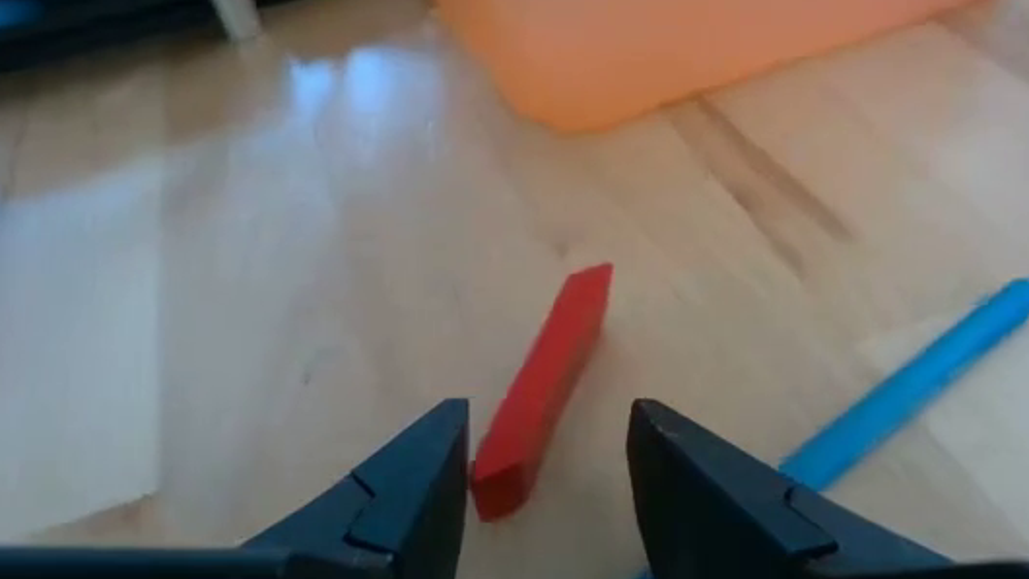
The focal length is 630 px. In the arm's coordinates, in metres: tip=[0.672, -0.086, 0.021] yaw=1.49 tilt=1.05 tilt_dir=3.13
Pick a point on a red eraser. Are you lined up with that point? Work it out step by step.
Red eraser: at (544, 383)
Where the gripper would land, going straight down: (557, 451)
Offset right in the image ≈ -0.002 m
Offset up in the image ≈ 0.011 m
Image right, in the arm's axes = (cos(yaw), sin(yaw)) = (cos(1.49), sin(1.49)) = (0.081, 0.997)
Image up, in the arm's axes = (-sin(yaw), cos(yaw)) = (-0.997, 0.081)
Move = offset right × image right + offset up × image up = -0.002 × (0.081, 0.997) + 0.011 × (-0.997, 0.081) = (-0.011, -0.001) m
Goal = tip + move = (0.672, -0.086) + (-0.011, -0.001) = (0.661, -0.087) m
Distance to move = √((-0.011)² + (-0.001)²) = 0.011 m
Lined up (within 0.02 m)? 0.011 < 0.02, so yes
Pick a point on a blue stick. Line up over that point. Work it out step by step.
Blue stick: at (907, 383)
Where the gripper would land, going straight down: (557, 451)
Offset right in the image ≈ 0.067 m
Offset up in the image ≈ 0.011 m
Image right, in the arm's axes = (cos(yaw), sin(yaw)) = (cos(1.49), sin(1.49)) = (0.081, 0.997)
Image up, in the arm's axes = (-sin(yaw), cos(yaw)) = (-0.997, 0.081)
Move = offset right × image right + offset up × image up = 0.067 × (0.081, 0.997) + 0.011 × (-0.997, 0.081) = (-0.006, 0.068) m
Goal = tip + move = (0.672, -0.086) + (-0.006, 0.068) = (0.666, -0.018) m
Distance to move = √((-0.006)² + 0.068²) = 0.068 m
Lined up already (within 0.02 m)? 0.068 ≥ 0.02, so no
